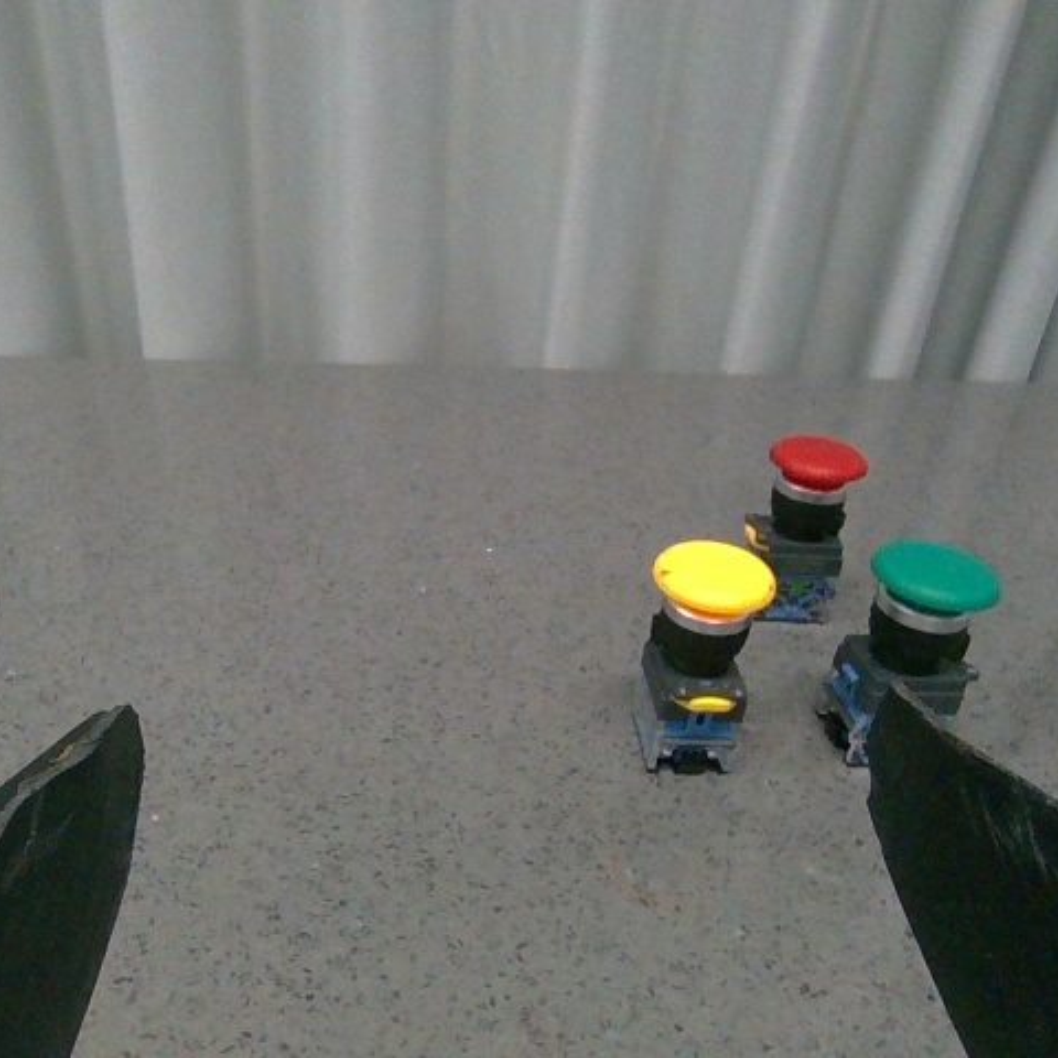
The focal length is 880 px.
### Suppose the green button at pixel (935, 578) stays put and the yellow button at pixel (710, 578) gets nudged toward it. Seen from the camera, does the yellow button at pixel (710, 578) slide right or left? Format: JSON
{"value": "right"}

### If something were placed exactly halfway between the yellow button at pixel (710, 578) and the green button at pixel (935, 578), would it appear to the left of the yellow button at pixel (710, 578)? Format: JSON
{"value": "no"}

